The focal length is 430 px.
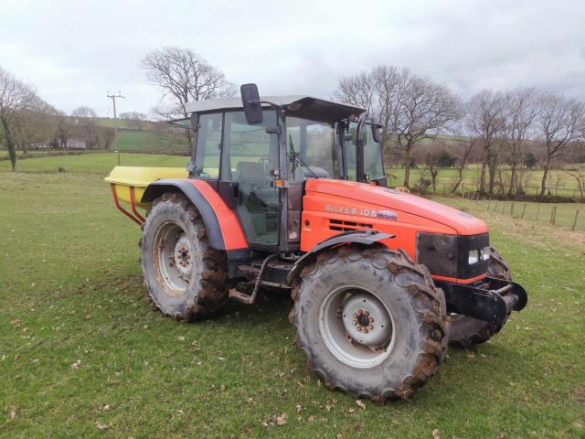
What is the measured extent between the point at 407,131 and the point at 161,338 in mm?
36369

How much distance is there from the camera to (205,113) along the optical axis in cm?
509

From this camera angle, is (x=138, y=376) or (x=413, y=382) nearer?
(x=413, y=382)

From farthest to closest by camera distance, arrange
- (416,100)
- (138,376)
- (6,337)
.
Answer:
(416,100)
(6,337)
(138,376)

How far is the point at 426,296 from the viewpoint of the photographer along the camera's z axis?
311cm

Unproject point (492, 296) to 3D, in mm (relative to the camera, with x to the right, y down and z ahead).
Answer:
(1546, 598, 3340)

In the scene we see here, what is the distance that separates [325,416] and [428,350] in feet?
2.97

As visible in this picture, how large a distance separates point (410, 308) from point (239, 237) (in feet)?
7.01

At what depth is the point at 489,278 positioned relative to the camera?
3.99 metres

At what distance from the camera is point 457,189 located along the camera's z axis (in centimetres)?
3928

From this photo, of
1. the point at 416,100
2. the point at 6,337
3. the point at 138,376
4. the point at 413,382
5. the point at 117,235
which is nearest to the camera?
the point at 413,382

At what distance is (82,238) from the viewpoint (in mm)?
10000

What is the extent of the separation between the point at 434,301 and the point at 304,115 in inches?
92.0

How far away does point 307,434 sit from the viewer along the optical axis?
9.84 ft

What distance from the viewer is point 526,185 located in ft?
127

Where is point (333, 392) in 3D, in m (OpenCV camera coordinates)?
(0.33, 1.40, 3.49)

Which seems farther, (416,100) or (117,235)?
(416,100)

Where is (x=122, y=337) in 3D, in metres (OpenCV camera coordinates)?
(-1.79, 1.23, 4.52)

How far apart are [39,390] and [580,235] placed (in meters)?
15.9

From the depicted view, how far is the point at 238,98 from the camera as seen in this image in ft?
15.4

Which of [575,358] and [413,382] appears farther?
[575,358]

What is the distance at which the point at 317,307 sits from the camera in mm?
3598

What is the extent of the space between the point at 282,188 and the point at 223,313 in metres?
1.91
